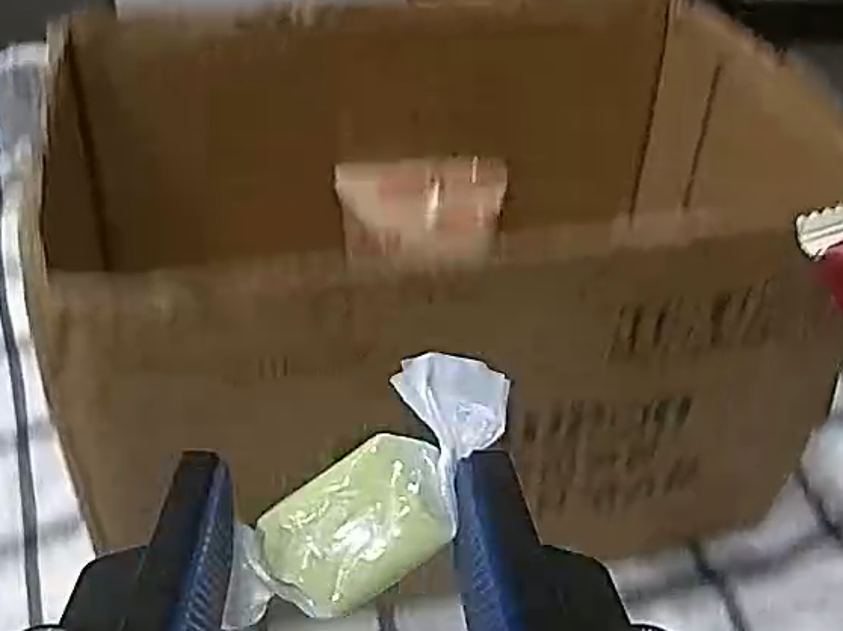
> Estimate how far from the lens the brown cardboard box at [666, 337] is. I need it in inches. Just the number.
8.9
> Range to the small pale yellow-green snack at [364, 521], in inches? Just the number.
4.6
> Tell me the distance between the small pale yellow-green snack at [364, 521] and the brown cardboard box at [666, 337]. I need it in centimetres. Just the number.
13.7
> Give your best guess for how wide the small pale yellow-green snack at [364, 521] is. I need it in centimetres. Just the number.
1.8
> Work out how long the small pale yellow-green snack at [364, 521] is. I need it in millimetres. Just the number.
26
